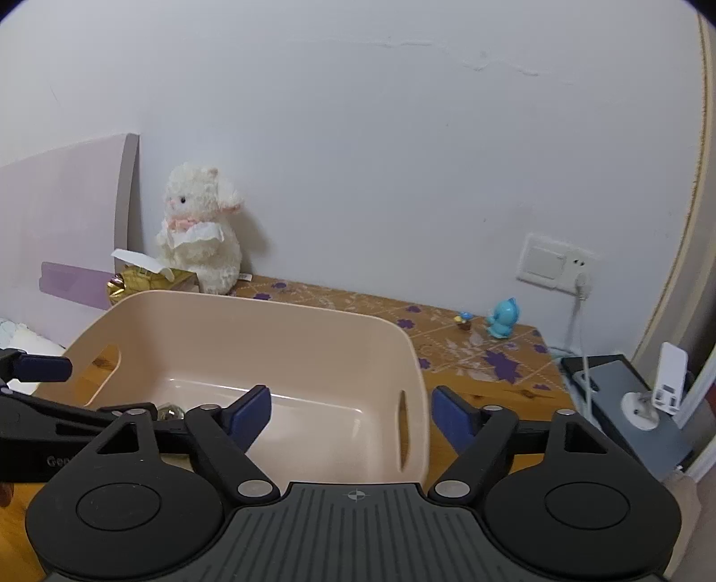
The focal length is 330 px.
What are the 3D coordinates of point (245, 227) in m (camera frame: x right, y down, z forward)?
(-0.201, -0.159, 0.581)

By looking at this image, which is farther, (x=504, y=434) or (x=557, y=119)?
(x=557, y=119)

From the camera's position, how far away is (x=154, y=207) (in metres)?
0.579

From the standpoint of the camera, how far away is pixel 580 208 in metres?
0.470

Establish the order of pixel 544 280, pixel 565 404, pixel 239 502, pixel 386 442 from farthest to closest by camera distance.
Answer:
1. pixel 544 280
2. pixel 565 404
3. pixel 386 442
4. pixel 239 502

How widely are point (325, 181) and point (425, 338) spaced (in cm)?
30.1

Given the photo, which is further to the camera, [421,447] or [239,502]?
[421,447]

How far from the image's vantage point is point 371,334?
315mm

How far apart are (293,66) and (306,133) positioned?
0.403 ft

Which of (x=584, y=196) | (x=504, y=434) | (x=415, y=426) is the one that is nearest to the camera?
(x=504, y=434)

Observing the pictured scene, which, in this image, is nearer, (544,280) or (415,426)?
(415,426)

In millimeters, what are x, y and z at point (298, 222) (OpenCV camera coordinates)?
(-98, -159, 564)

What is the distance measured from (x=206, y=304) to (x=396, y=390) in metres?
0.201

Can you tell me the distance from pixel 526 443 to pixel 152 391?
14.73 inches

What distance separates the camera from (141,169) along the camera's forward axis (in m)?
0.540

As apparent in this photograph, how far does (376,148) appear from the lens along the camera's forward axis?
48.5 centimetres

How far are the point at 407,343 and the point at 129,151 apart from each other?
0.643 m

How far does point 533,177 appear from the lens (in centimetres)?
46.4

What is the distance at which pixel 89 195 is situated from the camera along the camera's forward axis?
508 millimetres

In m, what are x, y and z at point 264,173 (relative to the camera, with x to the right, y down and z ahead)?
(-0.155, -0.243, 0.528)

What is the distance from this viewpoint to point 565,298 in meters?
0.553

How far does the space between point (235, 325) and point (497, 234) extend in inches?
17.29

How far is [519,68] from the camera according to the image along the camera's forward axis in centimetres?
37.7
